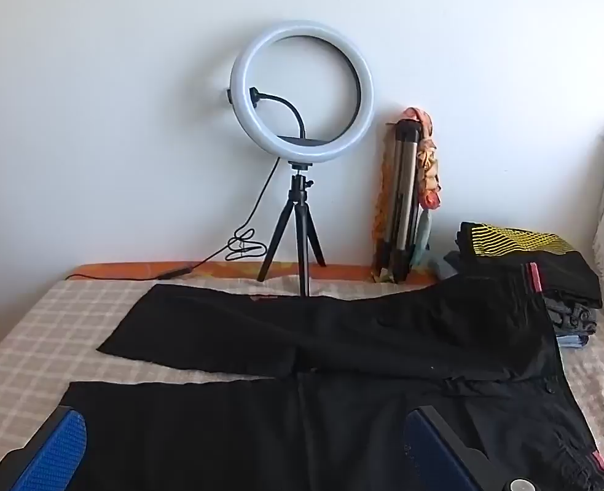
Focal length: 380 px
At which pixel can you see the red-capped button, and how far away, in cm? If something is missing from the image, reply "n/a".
n/a

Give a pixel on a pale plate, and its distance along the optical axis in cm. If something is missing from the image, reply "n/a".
n/a

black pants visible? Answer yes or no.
yes

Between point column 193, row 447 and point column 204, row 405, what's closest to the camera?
point column 193, row 447

